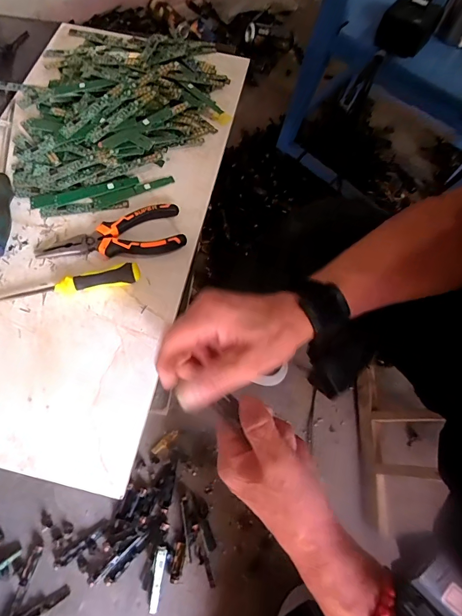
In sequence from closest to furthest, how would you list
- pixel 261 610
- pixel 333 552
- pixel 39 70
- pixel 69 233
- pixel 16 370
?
pixel 333 552 < pixel 16 370 < pixel 69 233 < pixel 39 70 < pixel 261 610

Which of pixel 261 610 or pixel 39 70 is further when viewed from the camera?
pixel 261 610

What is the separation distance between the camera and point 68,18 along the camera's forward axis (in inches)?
39.88

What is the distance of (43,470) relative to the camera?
1.014 ft

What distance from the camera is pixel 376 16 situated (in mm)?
583

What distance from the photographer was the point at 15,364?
342mm

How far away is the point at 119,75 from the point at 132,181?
0.472 feet

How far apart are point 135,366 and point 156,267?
0.109 metres

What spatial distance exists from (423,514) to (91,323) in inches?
25.23

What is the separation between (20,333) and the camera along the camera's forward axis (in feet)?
1.160

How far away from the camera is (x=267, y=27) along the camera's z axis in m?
0.986

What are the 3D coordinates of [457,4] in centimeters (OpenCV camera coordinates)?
(32.9, -44.6, 54.1)

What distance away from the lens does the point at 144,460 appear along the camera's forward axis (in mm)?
712

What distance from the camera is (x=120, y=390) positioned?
345 millimetres

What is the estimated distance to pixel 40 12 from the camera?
97.2 cm

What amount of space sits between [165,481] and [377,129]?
0.992 metres

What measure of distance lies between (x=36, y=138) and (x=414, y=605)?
0.567 meters

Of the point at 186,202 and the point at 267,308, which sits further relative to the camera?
the point at 186,202

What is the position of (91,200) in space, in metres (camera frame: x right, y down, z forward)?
(-0.165, -0.127, 0.417)

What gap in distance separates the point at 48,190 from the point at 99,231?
0.299ft

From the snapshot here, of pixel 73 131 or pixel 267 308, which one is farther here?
pixel 73 131

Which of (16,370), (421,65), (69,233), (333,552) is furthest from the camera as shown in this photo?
(421,65)

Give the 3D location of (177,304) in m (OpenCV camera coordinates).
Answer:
(-0.059, -0.004, 0.391)
